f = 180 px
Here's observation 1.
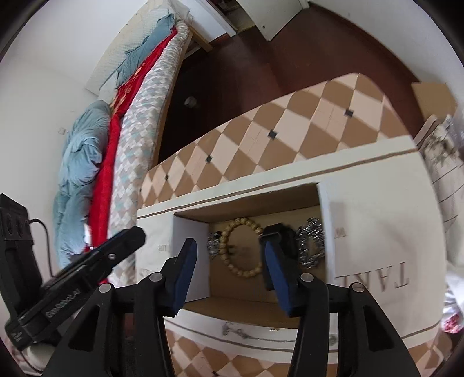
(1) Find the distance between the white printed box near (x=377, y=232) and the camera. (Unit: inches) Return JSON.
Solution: {"estimate_in": 5.6}
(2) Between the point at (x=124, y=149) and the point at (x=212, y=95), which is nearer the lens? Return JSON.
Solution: {"estimate": "point at (x=124, y=149)"}
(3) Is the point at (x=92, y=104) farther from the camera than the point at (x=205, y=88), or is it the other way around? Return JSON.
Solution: {"estimate": "point at (x=205, y=88)"}
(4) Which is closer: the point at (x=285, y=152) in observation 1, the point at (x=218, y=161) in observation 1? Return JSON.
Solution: {"estimate": "point at (x=285, y=152) in observation 1"}
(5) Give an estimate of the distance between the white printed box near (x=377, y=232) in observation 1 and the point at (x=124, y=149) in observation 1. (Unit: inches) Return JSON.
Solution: {"estimate_in": 27.8}
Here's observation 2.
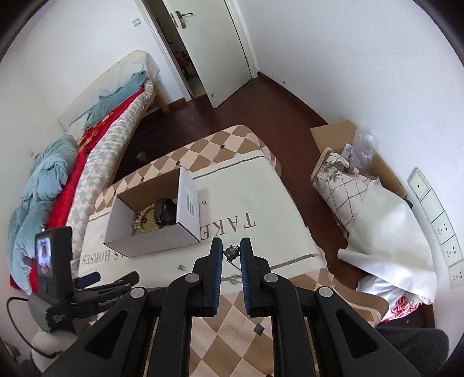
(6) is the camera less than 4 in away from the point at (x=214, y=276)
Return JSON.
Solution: {"estimate": true}
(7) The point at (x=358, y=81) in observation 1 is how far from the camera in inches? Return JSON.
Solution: {"estimate_in": 7.1}
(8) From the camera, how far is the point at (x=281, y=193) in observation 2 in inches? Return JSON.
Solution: {"estimate_in": 12.0}
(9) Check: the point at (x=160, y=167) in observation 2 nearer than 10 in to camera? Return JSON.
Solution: {"estimate": false}
